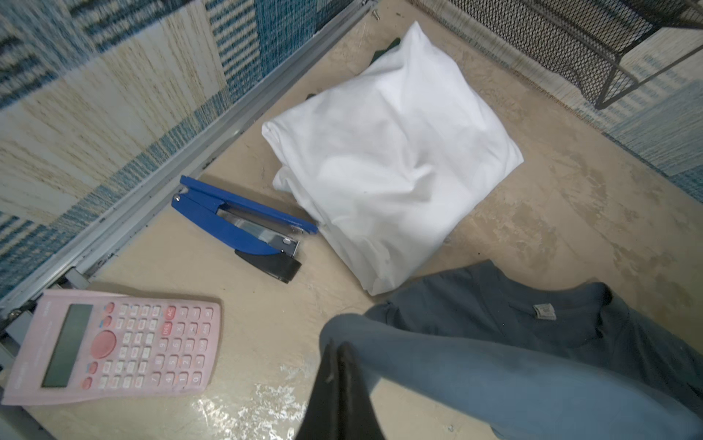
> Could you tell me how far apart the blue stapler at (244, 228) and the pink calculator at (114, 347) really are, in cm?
14.4
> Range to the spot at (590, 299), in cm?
31.9
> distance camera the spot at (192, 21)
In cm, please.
26.0
